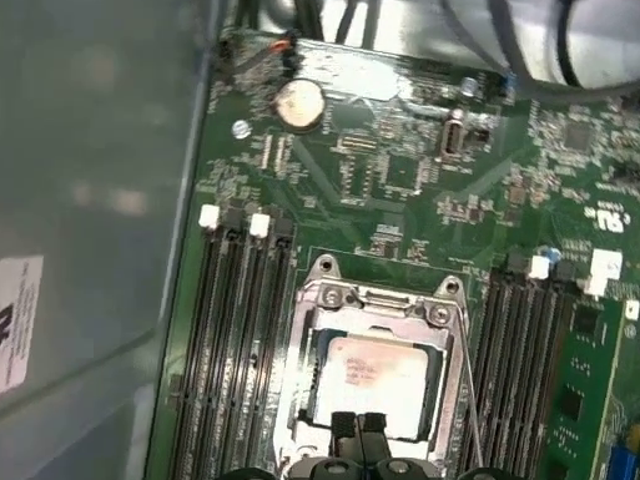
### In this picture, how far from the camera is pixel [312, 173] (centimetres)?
22 cm

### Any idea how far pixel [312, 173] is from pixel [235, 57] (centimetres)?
6 cm

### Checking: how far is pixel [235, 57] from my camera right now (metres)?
0.22 m

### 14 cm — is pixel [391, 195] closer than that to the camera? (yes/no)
no

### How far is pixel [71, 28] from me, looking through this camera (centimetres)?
10 cm

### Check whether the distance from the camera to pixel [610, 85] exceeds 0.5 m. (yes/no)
no

